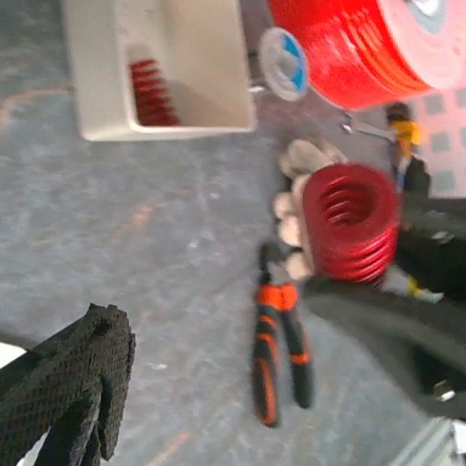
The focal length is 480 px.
Say the depth of the red spring at [351, 200]. Roughly is fine. I'd say 6 inches.
Does the red spring at [351, 200] have a width larger than 0.52 inches? yes
